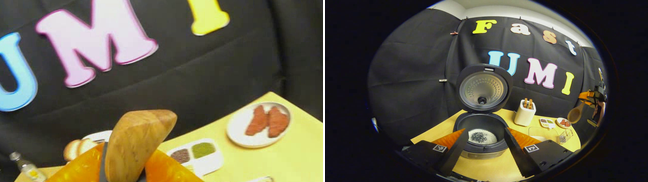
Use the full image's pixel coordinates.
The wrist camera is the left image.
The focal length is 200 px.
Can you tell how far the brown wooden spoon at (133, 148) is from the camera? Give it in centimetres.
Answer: It's roughly 9.4 centimetres from the lens.
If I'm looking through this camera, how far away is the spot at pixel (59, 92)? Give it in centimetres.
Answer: Around 63.4 centimetres.
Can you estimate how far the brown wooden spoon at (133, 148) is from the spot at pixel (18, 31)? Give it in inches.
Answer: Straight line: 27.5 inches.
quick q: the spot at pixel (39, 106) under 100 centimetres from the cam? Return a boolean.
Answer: true
